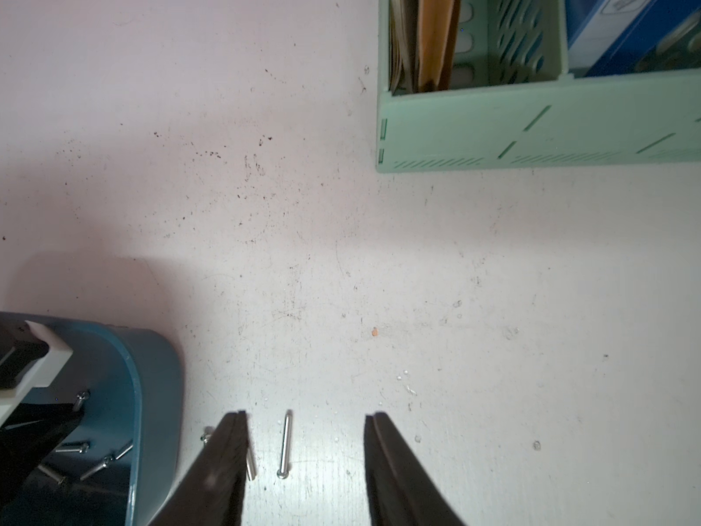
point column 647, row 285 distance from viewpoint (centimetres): 23
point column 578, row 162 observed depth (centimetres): 23
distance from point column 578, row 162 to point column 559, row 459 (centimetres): 19
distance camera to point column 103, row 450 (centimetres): 24
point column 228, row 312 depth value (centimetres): 24
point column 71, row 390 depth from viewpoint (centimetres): 24
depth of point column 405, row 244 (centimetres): 24
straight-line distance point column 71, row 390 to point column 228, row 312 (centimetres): 17
